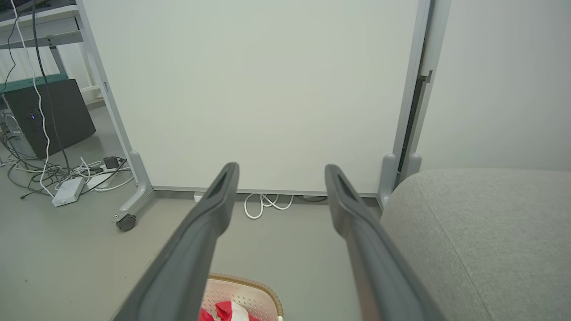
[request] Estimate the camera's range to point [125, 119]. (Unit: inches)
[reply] 31.1 in
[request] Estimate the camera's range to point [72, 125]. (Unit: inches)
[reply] 67.0 in
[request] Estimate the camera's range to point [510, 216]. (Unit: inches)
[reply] 11.0 in
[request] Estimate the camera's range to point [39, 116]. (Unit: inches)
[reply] 55.2 in
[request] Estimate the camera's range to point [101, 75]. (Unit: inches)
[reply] 28.4 in
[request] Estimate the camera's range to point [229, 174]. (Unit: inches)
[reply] 3.8 in
